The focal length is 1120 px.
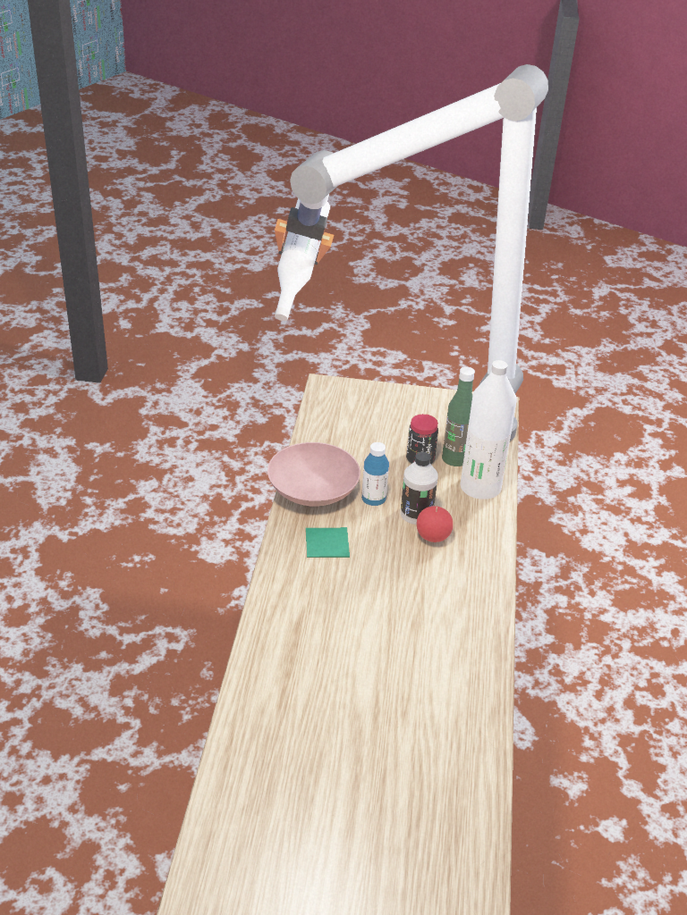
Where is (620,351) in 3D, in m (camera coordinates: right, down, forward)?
(0.980, -0.375, 3.954)

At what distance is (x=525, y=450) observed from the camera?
136.94 inches

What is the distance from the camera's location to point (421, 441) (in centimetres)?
237.8

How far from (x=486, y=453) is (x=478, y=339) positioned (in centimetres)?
176.1

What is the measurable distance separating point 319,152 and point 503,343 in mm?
551

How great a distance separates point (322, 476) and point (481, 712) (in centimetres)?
67.6

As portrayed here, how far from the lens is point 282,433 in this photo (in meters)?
3.491

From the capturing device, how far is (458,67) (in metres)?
4.786

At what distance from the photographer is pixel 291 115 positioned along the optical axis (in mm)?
5427

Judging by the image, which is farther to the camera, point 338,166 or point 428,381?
point 428,381

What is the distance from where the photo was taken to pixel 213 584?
296.2cm

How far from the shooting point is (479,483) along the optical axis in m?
2.326

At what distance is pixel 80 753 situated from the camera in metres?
2.526

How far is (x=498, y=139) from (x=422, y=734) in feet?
11.650

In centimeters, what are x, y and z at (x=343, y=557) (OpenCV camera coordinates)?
(-0.1, 19.6, 219.2)

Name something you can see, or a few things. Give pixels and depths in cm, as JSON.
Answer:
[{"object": "jar", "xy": [422, 437], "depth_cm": 237.2}, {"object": "bowl", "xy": [313, 474], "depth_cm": 238.4}]

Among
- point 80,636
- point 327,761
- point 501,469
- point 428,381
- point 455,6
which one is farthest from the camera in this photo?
point 455,6

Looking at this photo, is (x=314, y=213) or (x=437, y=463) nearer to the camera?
(x=314, y=213)
